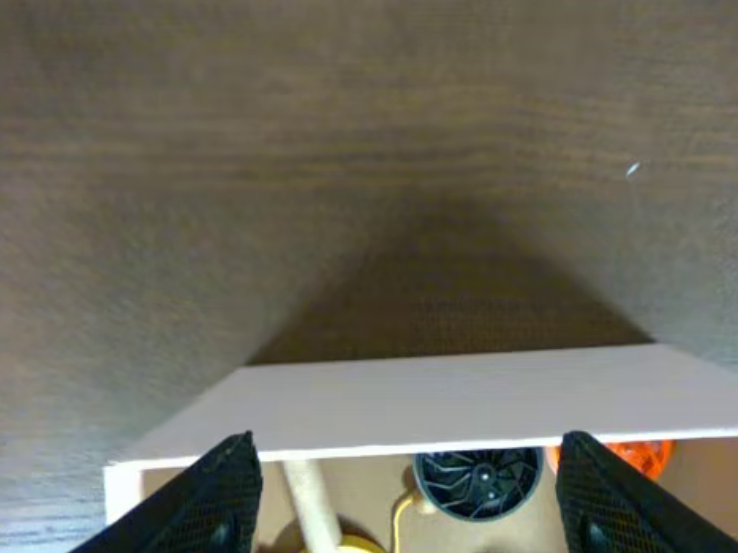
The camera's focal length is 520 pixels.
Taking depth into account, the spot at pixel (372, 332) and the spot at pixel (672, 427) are 5 inches apart.
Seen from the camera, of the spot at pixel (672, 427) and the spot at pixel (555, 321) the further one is the spot at pixel (555, 321).
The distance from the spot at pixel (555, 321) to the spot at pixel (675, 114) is 4 inches.
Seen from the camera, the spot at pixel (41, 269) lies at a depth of 9 inches.
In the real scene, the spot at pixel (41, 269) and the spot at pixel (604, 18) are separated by 11 inches, point to point.
